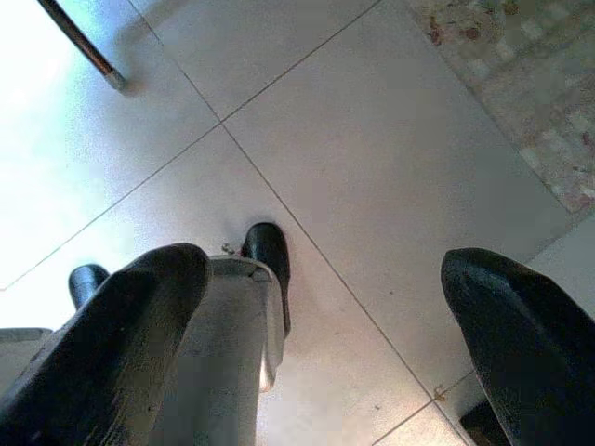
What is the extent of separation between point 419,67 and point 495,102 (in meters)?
0.133

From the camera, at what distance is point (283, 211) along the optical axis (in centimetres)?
60.7

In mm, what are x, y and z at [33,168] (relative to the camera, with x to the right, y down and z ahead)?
(-430, -82, 610)

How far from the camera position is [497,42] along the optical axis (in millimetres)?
596

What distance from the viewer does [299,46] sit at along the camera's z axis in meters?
0.600

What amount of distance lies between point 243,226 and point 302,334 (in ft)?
0.661

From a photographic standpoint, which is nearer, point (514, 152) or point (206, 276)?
point (206, 276)

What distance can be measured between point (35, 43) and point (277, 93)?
0.394 m

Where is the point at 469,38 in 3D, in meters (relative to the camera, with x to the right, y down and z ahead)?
(0.274, -0.289, 0.597)

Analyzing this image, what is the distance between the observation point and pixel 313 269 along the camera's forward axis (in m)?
0.608

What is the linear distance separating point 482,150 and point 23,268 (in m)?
0.768

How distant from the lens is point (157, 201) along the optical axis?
608mm

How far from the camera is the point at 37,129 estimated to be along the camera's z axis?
0.607 metres

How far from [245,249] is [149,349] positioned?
535 millimetres

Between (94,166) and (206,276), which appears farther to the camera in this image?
(94,166)

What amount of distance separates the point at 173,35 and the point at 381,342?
595 mm

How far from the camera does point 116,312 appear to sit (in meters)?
0.065

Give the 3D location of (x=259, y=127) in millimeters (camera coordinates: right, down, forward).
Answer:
(-61, -146, 603)

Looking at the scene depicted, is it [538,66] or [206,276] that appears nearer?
[206,276]

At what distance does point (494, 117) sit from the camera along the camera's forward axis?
59.9cm

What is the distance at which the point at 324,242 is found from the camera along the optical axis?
0.607 m
